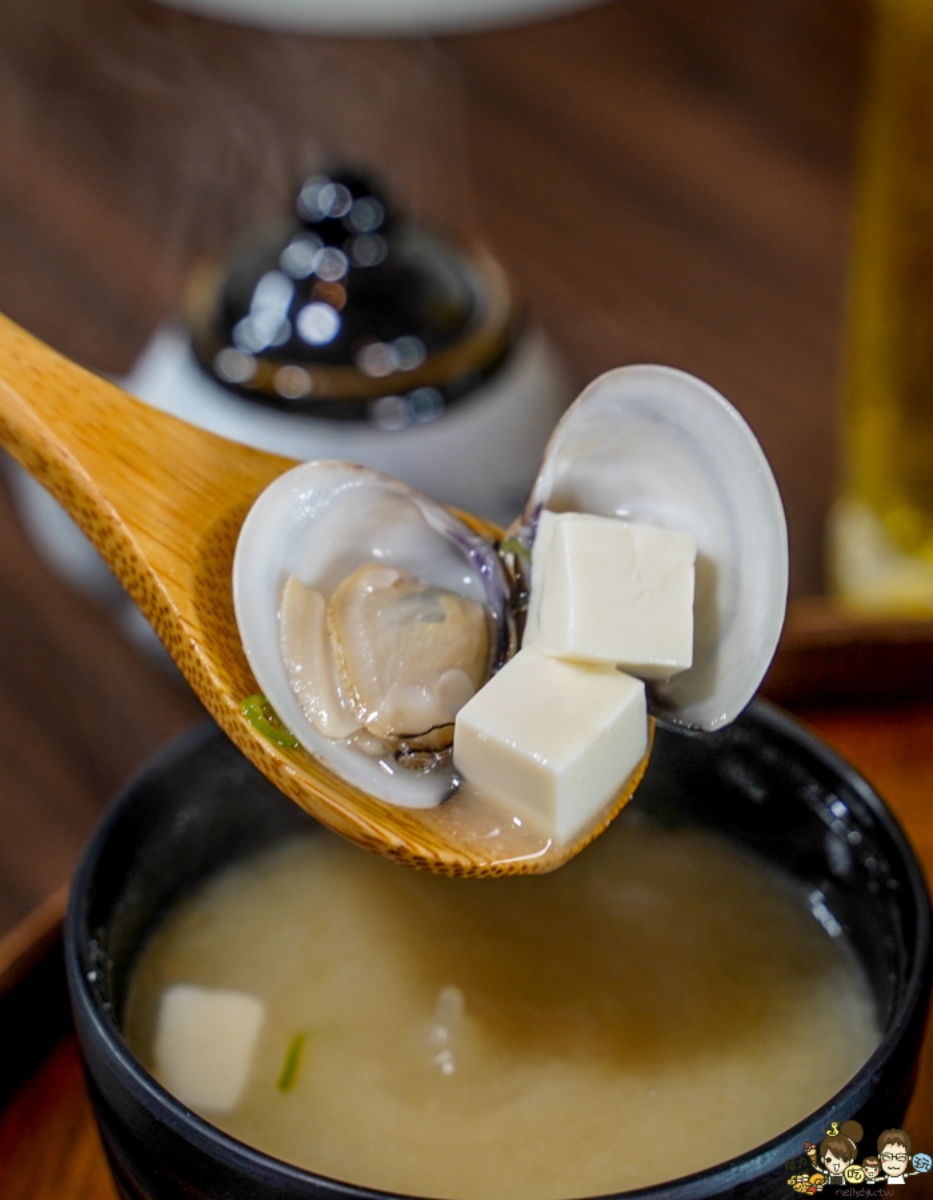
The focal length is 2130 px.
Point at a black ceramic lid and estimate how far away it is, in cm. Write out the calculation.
Position in the image: (352, 312)
Edge pixels: (192, 310), (515, 312)
Size in the image = √((515 − 192)² + (312 − 310)²) = 323 px
Real size ≈ 5.9 cm
Depth = focal length × real size / size in the image = 2130 × 5.9 / 323 = 38.9 cm
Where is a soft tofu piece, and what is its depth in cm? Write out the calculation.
Position in the image: (552, 739)
Edge pixels: (453, 762), (647, 718)
Size in the image = √((647 − 453)² + (762 − 718)²) = 199 px
Real size ≈ 2.0 cm
Depth = focal length × real size / size in the image = 2130 × 2.0 / 199 = 21.4 cm
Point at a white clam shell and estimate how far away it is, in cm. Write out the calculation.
Position in the image: (697, 496)
Edge pixels: (617, 371), (756, 688)
Size in the image = √((756 − 617)² + (688 − 371)²) = 346 px
Real size ≈ 3.8 cm
Depth = focal length × real size / size in the image = 2130 × 3.8 / 346 = 23.4 cm
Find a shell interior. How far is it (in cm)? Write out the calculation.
Position in the image: (324, 562)
Edge pixels: (332, 463), (393, 802)
Size in the image = √((393 − 332)² + (802 − 463)²) = 344 px
Real size ≈ 3.8 cm
Depth = focal length × real size / size in the image = 2130 × 3.8 / 344 = 23.5 cm
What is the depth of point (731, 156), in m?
0.514
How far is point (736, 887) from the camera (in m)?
0.255
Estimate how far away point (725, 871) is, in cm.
25.8
